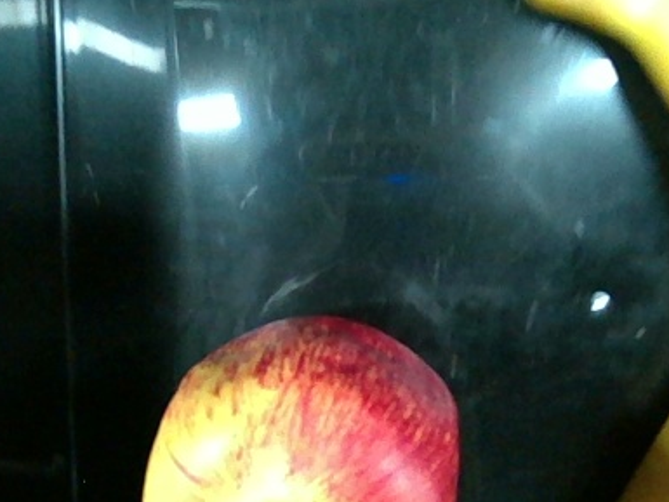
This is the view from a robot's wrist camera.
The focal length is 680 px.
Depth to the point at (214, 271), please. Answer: 0.190 m
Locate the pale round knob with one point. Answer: not visible
